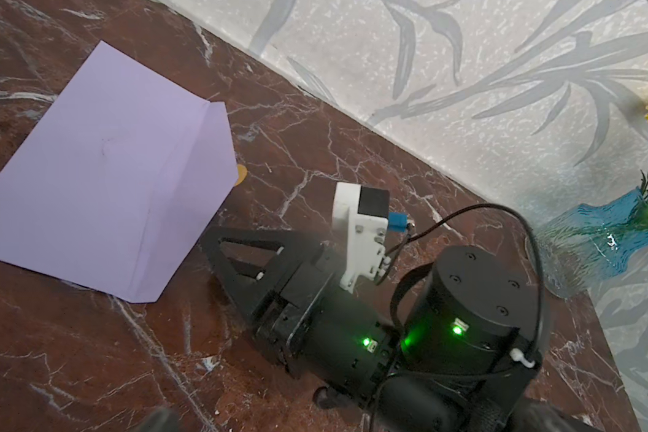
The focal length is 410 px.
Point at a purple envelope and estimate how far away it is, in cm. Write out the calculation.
Pixel: (97, 206)
Edges: (30, 134), (193, 244)
Span in pixels = √((193 − 30)² + (244 − 134)²) = 197 px
Physical span ≈ 14.4 cm
Distance = focal length × physical span / span in pixels = 410 × 14.4 / 197 = 30.0 cm
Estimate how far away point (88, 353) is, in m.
0.27
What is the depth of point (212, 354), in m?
0.32
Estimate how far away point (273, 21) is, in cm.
54.2
